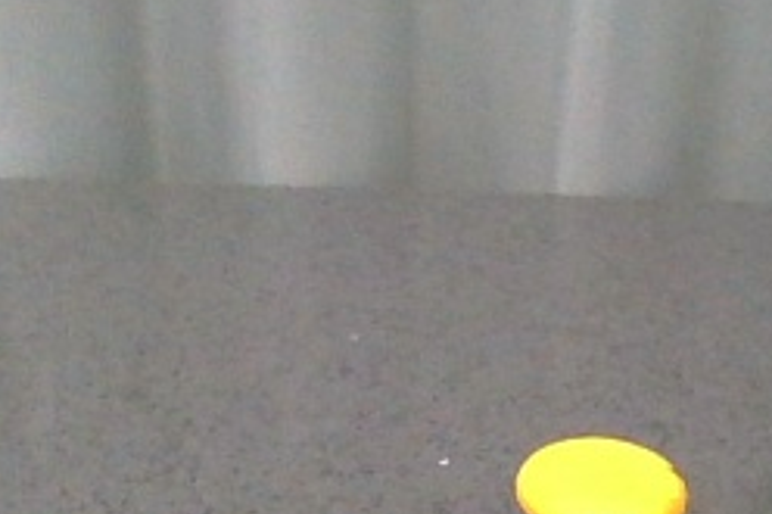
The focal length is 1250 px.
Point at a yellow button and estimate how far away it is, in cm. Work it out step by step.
Position in the image: (593, 490)
Endpoints: (518, 492), (686, 492)
Apparent size = 686 - 518 = 168 px
Physical size ≈ 3.7 cm
Depth = focal length × physical size / apparent size = 1250 × 3.7 / 168 = 27.5 cm
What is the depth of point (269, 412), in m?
0.455
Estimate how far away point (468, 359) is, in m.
0.498
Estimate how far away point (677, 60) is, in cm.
64.8
